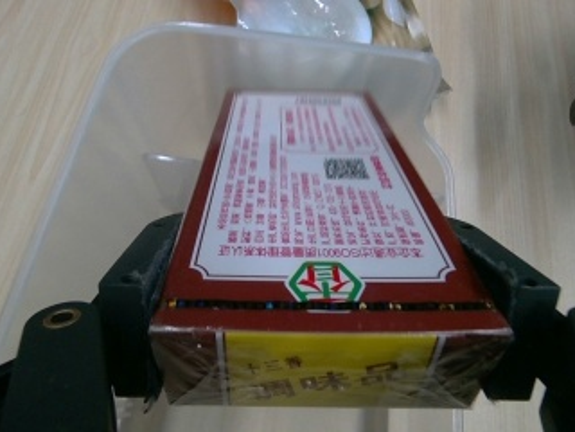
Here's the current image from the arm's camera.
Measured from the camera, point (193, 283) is 7.1 cm away.
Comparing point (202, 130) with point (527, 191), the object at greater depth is point (527, 191).
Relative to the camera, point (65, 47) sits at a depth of 25.5 cm.
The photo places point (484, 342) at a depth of 6.6 cm.
